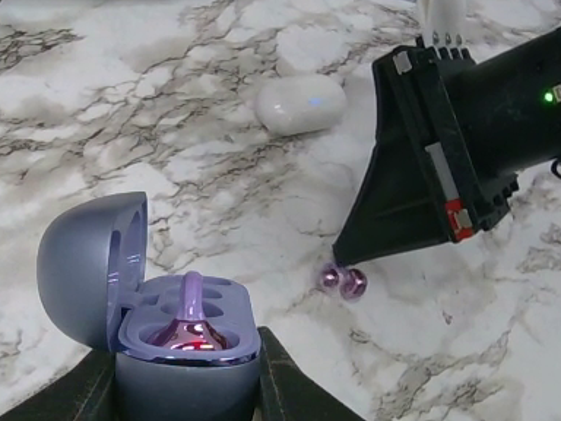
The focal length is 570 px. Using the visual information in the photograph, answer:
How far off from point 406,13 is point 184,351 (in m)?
0.47

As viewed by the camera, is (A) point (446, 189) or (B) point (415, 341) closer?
(A) point (446, 189)

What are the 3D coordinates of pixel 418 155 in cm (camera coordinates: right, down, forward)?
(6.7, -2.6, 29.3)

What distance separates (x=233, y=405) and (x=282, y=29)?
0.40 meters

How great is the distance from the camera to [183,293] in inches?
5.30

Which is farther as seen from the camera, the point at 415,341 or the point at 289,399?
the point at 415,341

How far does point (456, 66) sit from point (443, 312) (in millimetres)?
158

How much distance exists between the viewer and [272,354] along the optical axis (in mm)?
123

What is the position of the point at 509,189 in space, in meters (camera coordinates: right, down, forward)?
(0.119, -0.010, 0.317)

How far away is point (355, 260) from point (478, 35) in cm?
30.3

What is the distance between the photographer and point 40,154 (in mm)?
324

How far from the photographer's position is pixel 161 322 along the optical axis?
125 mm

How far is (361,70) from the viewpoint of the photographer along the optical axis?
1.527 feet

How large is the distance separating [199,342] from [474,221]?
197 mm

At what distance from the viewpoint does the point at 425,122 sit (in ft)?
0.95

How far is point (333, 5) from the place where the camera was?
49.3 centimetres

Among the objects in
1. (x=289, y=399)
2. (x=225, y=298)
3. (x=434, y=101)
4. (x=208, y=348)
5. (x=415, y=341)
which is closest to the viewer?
(x=289, y=399)

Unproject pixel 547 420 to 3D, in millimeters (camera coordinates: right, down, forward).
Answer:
(169, 133, 368)

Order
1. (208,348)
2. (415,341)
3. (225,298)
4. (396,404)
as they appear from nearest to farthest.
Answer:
1. (208,348)
2. (225,298)
3. (396,404)
4. (415,341)

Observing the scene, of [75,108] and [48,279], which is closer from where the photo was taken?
[48,279]

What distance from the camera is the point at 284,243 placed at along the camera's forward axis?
0.36m

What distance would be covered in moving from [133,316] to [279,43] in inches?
13.92

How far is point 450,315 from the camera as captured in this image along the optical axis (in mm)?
380
